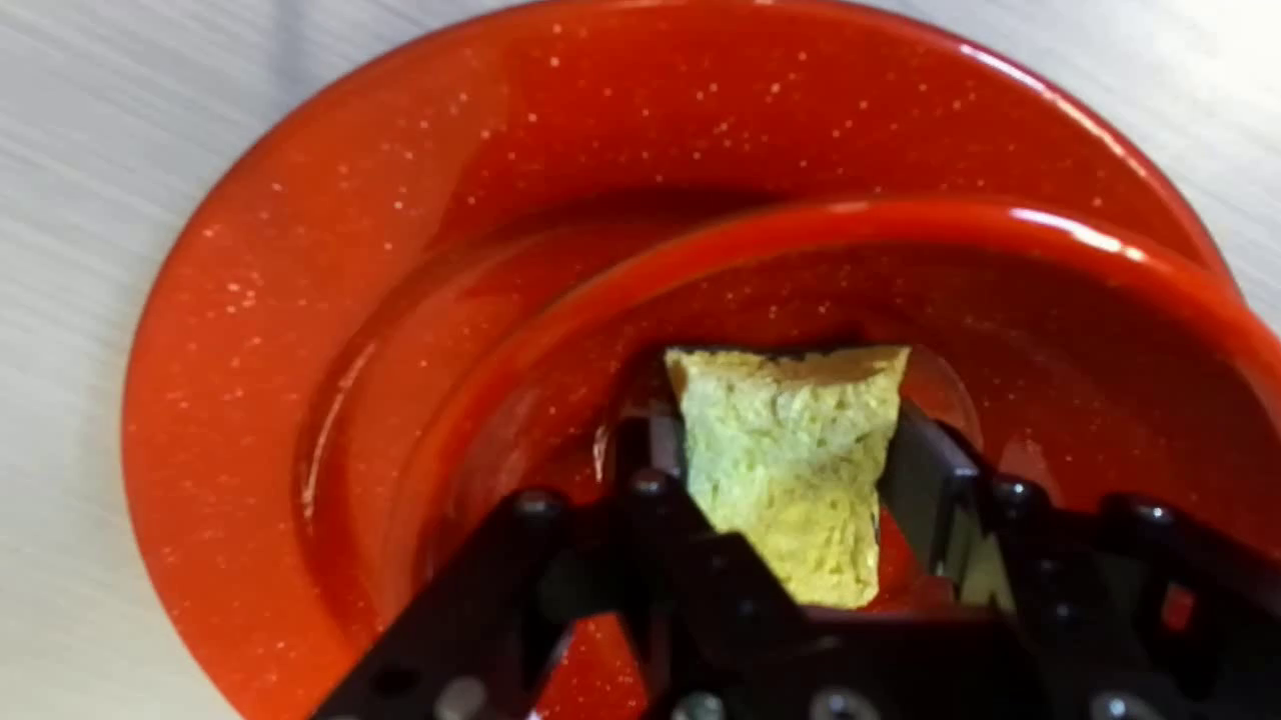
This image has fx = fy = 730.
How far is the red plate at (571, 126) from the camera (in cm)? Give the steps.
Physical span ≈ 19.9 cm
Edges: (127, 485), (1023, 70)
Span in the image = √((1023 - 127)² + (485 - 70)²) = 987 px
Depth = focal length × physical span / span in the image = 730 × 19.9 / 987 = 14.7 cm
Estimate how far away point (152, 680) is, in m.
0.235
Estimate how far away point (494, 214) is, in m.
0.147
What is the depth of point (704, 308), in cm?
16.0
